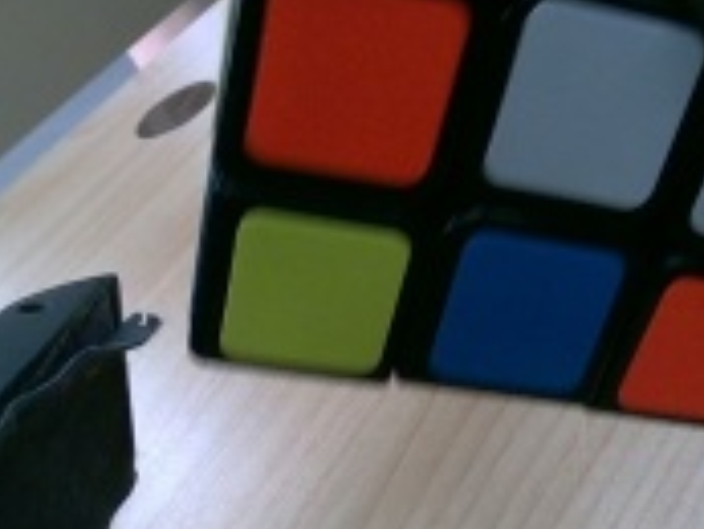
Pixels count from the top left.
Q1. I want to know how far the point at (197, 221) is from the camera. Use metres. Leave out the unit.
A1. 0.365

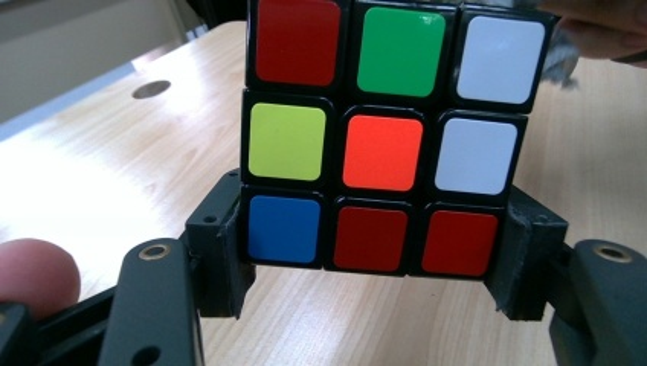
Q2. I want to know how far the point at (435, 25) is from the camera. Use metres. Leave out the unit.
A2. 0.064

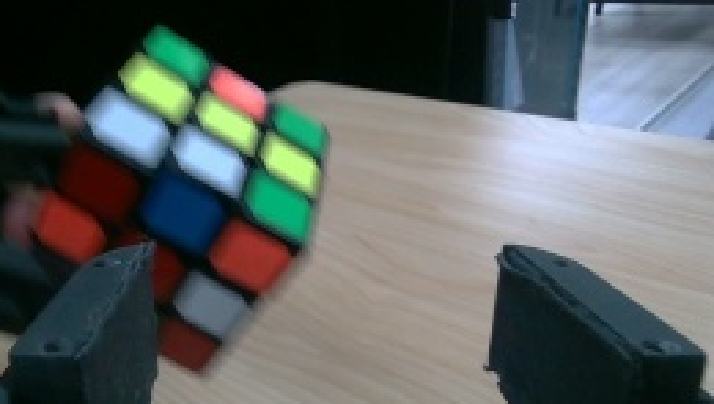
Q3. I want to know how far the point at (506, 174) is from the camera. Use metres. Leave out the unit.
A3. 0.445

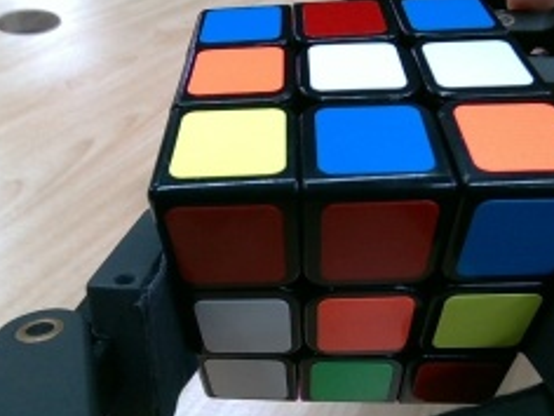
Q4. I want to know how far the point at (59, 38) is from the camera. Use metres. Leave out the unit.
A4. 0.406

